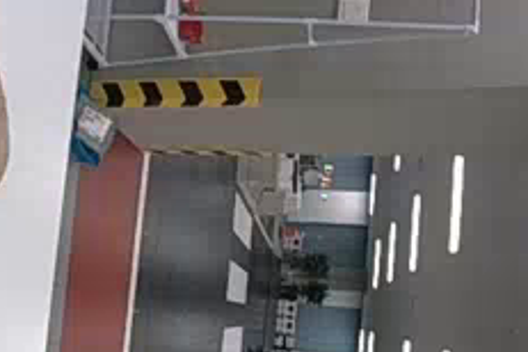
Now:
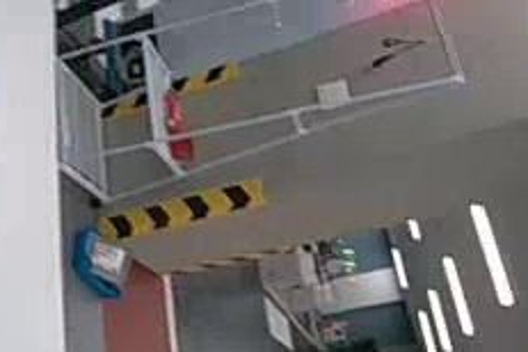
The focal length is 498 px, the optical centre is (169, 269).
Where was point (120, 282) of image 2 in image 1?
[100, 150]
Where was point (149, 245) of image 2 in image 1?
[136, 120]
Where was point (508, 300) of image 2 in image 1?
[454, 248]
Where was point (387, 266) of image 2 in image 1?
[361, 190]
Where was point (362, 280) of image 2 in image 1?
[333, 197]
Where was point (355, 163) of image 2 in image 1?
[352, 88]
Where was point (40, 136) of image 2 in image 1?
[68, 30]
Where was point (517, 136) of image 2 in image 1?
[508, 100]
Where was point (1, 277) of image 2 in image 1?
[23, 154]
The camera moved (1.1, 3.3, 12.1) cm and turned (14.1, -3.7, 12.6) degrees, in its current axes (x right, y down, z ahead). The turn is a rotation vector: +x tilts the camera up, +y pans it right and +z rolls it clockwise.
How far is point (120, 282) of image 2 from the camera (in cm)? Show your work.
Same point in image 1: (100, 150)
Lens distortion: small
Corrected for the turn = (100, 150) rotated by (-14.1, 3.7, -12.6) degrees = (123, 288)
Shift in y = 288 - 282 = 6 px, too small to triangulate
Estimated depth ≈ 218.7 cm
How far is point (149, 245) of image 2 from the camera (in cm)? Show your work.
Same point in image 1: (136, 120)
Lens distortion: small
Corrected for the turn = (136, 120) rotated by (-14.1, 3.7, -12.6) degrees = (152, 253)
Shift in y = 253 - 245 = 8 px, too small to triangulate
Estimated depth ≈ 257.8 cm
